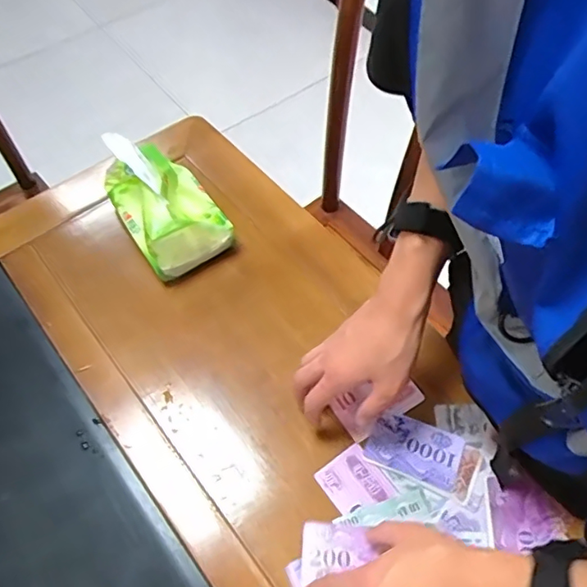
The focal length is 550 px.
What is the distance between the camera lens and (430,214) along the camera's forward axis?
16.48 inches

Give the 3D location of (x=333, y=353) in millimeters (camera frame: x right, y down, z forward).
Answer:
(35, 53, 485)

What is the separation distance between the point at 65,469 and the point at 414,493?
0.332 m

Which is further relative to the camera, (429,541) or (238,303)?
(238,303)

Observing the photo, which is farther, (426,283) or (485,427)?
(485,427)

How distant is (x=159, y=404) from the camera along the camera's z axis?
0.555 metres

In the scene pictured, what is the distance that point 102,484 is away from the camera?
20.60 inches

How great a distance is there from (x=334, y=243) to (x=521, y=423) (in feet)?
1.011

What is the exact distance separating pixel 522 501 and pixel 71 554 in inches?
16.13

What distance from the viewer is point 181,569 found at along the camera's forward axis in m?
0.479

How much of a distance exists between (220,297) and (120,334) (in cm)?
11.8

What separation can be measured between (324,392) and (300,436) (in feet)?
0.272

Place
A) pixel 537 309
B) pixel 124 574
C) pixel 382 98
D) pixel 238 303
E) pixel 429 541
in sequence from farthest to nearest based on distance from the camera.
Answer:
pixel 382 98 > pixel 238 303 > pixel 124 574 > pixel 429 541 > pixel 537 309

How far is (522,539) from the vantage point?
482 mm

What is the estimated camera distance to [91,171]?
70.1 cm

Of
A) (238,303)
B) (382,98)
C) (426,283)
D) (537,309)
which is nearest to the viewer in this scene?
(537,309)

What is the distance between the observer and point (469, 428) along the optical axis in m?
0.540

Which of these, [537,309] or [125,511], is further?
[125,511]

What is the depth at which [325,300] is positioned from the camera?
0.614 meters

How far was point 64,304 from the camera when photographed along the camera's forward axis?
62.0cm

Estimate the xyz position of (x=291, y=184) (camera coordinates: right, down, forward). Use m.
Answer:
(-0.008, -0.408, 2.084)

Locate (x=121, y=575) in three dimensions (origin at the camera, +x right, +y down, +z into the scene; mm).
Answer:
(-151, 248, 484)

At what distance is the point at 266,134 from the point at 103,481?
1535 mm
